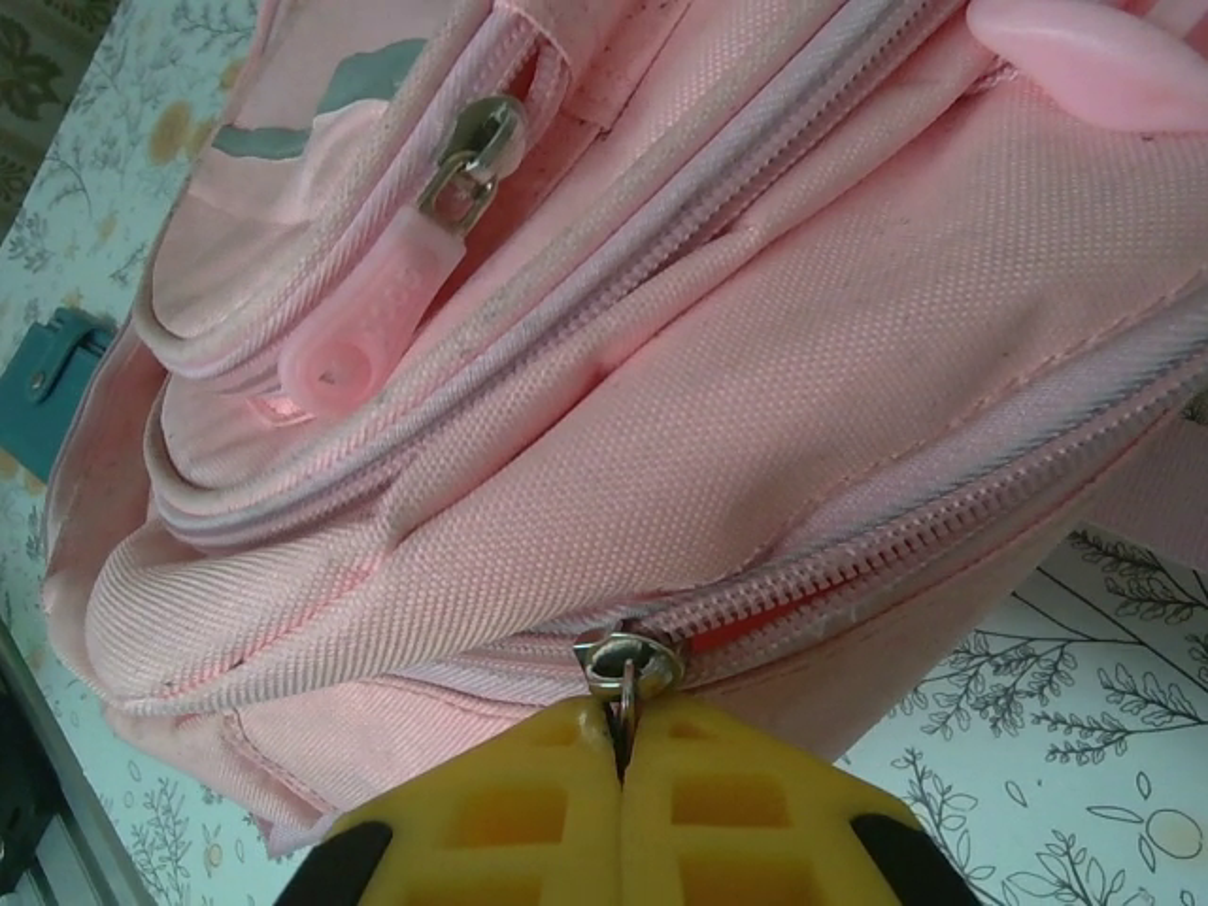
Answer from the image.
Operator: Depth to the pink rubber tag, please. A rough figure will do. Answer in a sentence.
Robot: The picture puts the pink rubber tag at a depth of 0.09 m.
Operator: I need the length of the pink rubber tag. A rough figure will do. Answer in a sentence.
Robot: Judging from the image, the pink rubber tag is about 0.03 m long.
Operator: Ignore everything else; how wide is the pink rubber tag? A rough figure will do. Answer in a sentence.
Robot: The breadth of the pink rubber tag is about 0.01 m.
